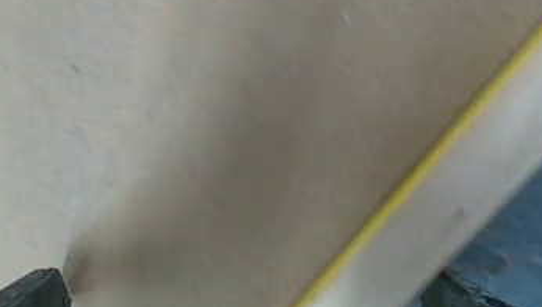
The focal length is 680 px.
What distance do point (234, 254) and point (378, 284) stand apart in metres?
0.034

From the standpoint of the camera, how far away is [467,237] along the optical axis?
0.484 feet

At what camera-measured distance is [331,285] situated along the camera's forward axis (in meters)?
0.153

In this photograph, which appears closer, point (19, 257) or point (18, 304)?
point (18, 304)

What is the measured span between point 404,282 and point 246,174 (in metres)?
0.043

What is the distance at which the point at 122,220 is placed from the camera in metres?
0.158

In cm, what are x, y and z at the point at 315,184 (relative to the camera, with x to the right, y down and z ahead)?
(1.0, 0.7, 15.0)

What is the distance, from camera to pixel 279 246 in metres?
0.154

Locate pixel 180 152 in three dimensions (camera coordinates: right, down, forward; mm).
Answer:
(-20, 0, 153)

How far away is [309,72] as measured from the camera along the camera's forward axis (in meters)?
0.146

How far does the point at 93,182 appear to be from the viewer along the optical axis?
0.157 m

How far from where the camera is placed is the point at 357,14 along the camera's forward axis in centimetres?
14.2

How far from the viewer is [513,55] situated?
0.459ft

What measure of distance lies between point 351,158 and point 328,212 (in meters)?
0.013

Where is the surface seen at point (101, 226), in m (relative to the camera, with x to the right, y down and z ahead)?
(-0.040, 0.017, 0.159)

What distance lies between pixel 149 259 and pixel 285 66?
0.182 feet

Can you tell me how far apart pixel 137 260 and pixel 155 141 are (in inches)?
1.16

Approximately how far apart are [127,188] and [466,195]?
0.076 meters

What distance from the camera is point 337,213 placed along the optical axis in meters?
0.151
